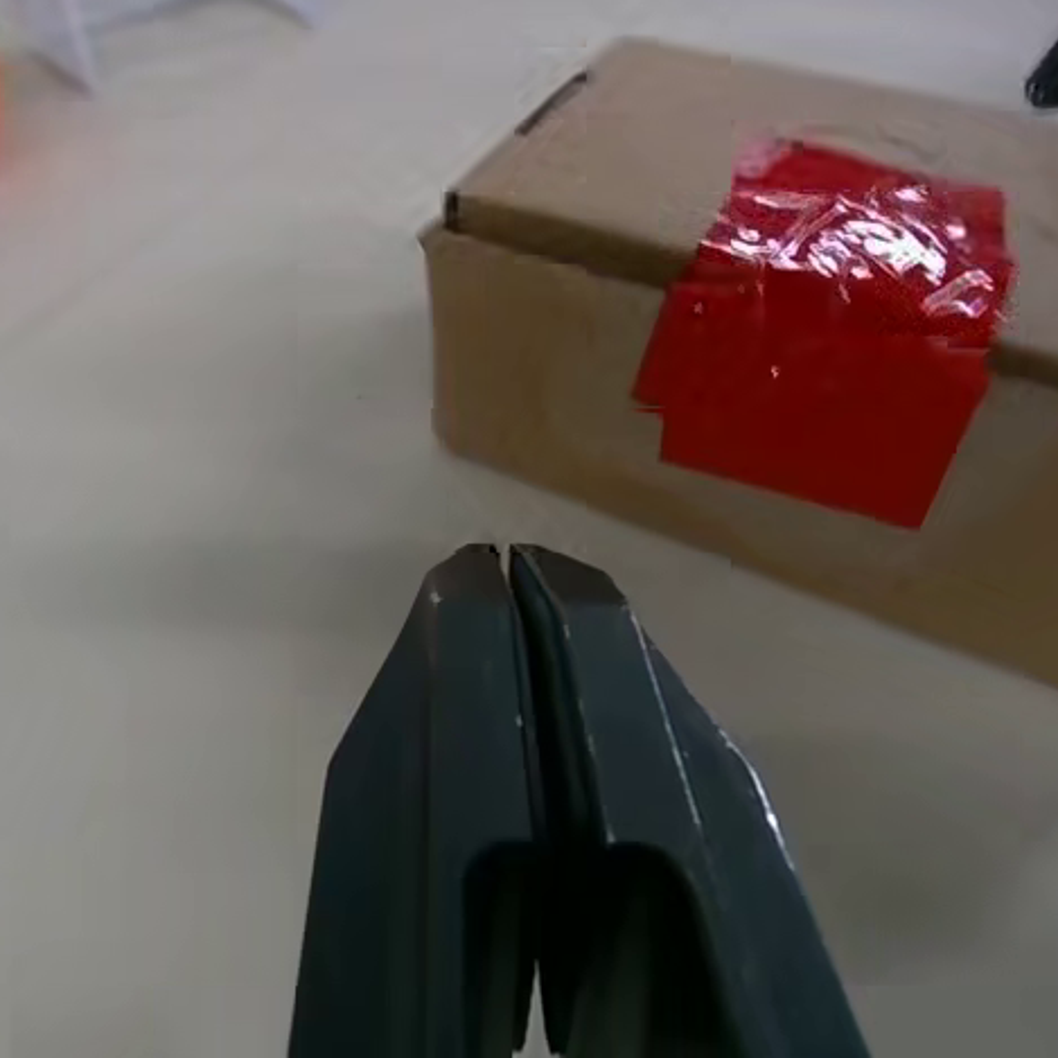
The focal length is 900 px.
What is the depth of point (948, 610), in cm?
16.3
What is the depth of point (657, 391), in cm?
15.2
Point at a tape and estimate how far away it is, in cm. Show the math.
Location: (829, 323)
Opposite edges: (674, 282), (987, 369)
Apparent span = √((987 - 674)² + (369 - 282)²) = 325 px
Actual span ≈ 4.7 cm
Depth = focal length × actual span / apparent span = 900 × 4.7 / 325 = 13.0 cm
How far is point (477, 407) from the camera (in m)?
0.191
